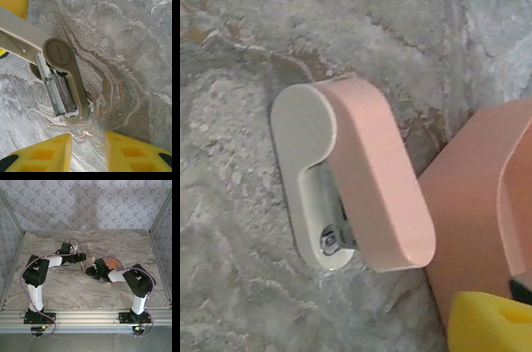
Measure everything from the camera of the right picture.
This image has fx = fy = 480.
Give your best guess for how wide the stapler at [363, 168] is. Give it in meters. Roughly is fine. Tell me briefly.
Just about 0.04 m.

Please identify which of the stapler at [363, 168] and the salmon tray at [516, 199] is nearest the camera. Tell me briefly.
The stapler, I think.

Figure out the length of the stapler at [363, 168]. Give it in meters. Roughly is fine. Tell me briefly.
Maybe 0.06 m.

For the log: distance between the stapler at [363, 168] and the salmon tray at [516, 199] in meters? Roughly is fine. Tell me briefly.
~0.22 m

